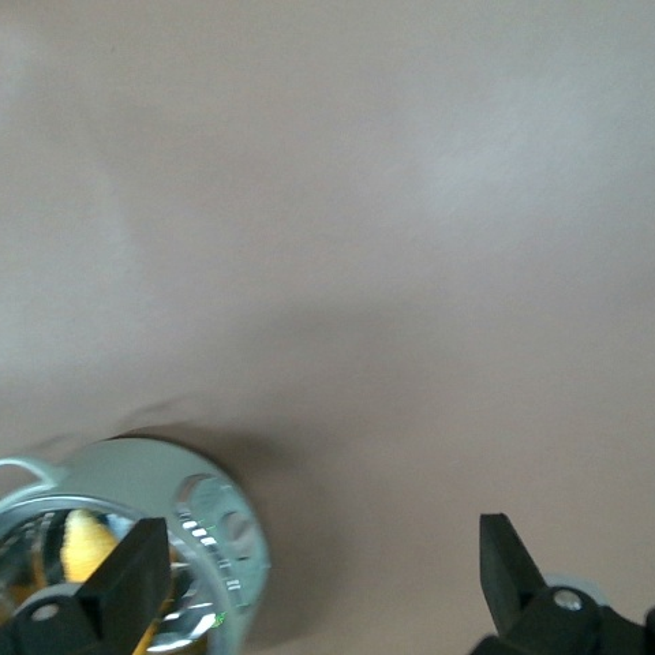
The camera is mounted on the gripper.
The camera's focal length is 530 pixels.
| the lid observed depth | 48.1 centimeters |
| the lid lateral side relative to the gripper | left |
| the lid vert. offset from the tool axis, wrist cam | down 17.4 centimeters |
